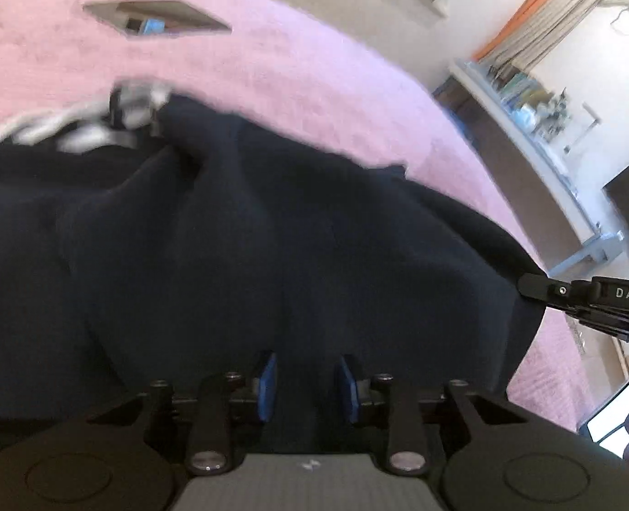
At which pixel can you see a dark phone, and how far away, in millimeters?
(159, 19), 382 millimeters

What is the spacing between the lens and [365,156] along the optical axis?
1.411ft

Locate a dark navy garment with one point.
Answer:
[264,238]

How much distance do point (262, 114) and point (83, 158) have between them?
0.224m

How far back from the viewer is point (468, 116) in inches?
81.22

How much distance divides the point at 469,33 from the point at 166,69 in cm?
215.4

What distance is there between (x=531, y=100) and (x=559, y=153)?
38.3 centimetres

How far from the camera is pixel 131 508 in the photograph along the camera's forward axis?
4.1cm

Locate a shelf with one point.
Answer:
(518, 132)

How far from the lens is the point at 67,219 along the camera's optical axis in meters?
0.139

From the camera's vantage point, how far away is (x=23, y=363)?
0.330ft

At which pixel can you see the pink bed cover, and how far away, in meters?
(311,70), 0.538 meters

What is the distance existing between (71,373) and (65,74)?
0.926ft

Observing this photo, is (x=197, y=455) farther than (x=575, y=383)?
No

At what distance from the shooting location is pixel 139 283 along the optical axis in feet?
0.455

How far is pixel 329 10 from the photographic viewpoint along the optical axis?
58.71 inches

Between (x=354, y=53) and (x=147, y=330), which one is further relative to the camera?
(x=354, y=53)

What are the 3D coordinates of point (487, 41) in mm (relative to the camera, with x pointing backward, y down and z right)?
(-1715, -1424, 1129)

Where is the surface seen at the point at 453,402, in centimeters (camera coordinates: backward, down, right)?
(-8.4, 4.0, 3.9)

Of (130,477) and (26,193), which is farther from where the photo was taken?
(26,193)

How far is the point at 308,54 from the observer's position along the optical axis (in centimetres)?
59.8
